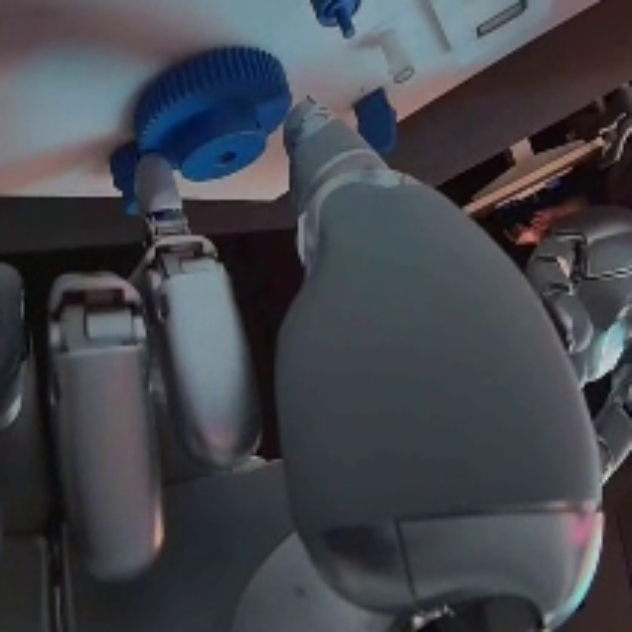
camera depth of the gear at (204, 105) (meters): 0.12
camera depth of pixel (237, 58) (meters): 0.12
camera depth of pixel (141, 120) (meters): 0.12
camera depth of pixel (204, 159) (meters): 0.14
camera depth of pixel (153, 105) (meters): 0.11
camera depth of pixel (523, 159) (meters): 1.44
